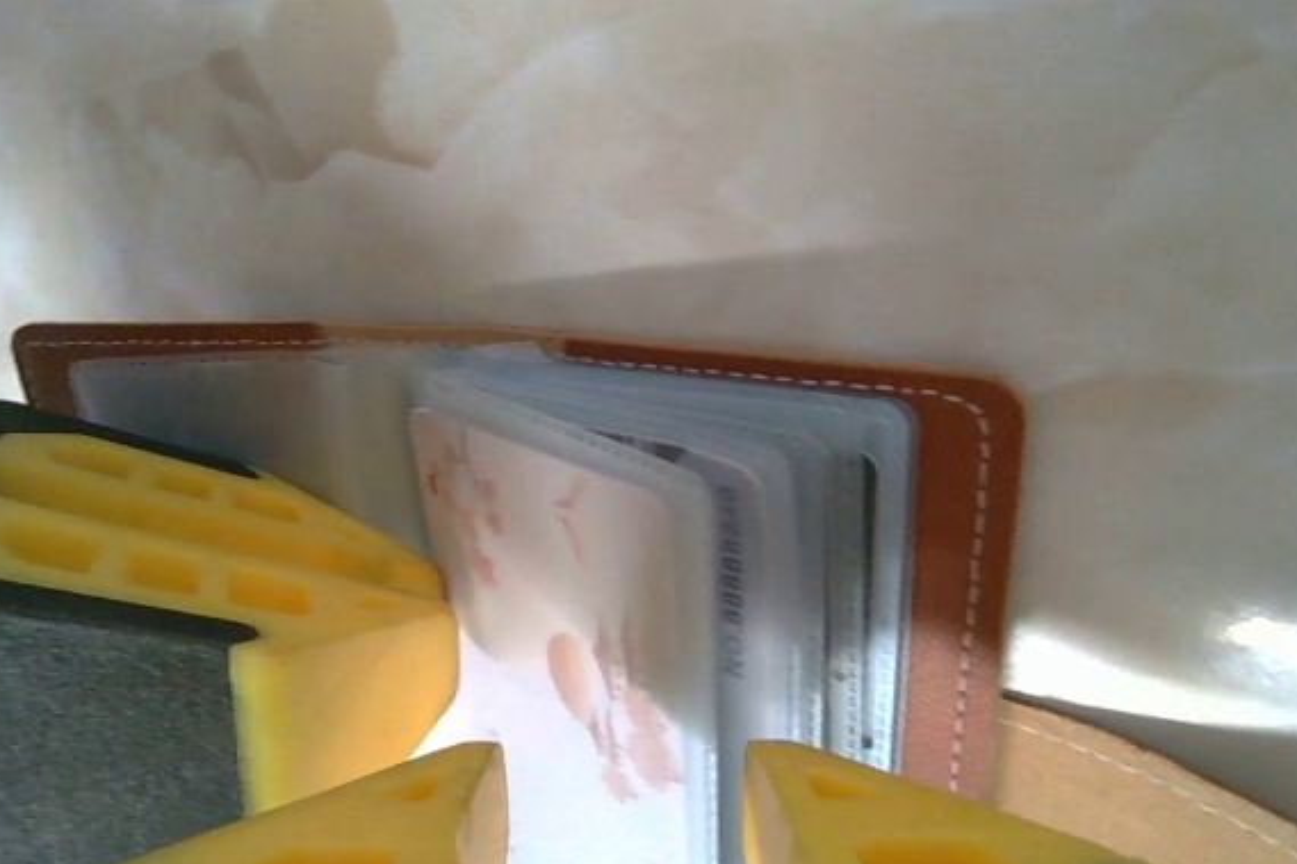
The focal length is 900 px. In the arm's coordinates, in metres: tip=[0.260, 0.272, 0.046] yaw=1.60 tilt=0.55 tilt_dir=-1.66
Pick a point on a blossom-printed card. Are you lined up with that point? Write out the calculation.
Blossom-printed card: at (557, 550)
Spot straight below the gripper: (693, 702)
Error right in the image ≈ -0.020 m
Error up in the image ≈ 0.014 m
Image right, in the arm's axes = (cos(yaw), sin(yaw)) = (cos(1.60), sin(1.60)) = (-0.029, 1.000)
Image up, in the arm's axes = (-sin(yaw), cos(yaw)) = (-1.000, -0.029)
Move = error right × image right + error up × image up = -0.020 × (-0.029, 1.000) + 0.014 × (-1.000, -0.029) = (-0.013, -0.020) m
New position = tip + move = (0.260, 0.272) + (-0.013, -0.020) = (0.247, 0.252) m
Distance to move = √((-0.013)² + (-0.020)²) = 0.024 m
Lined up (within 0.02 m)? 0.024 ≥ 0.02, so no
